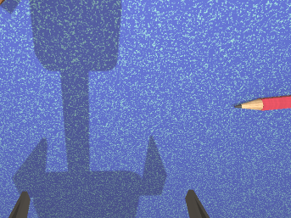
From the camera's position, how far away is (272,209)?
0.360 m

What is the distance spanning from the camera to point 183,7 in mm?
150

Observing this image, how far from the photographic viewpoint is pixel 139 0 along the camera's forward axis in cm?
14.2

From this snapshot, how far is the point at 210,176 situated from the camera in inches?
11.22

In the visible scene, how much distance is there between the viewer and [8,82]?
0.530 ft

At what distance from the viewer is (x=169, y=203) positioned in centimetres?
31.7

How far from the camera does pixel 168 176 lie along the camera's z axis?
10.79 inches

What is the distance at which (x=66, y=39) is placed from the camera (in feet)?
0.488

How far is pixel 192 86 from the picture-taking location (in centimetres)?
19.3
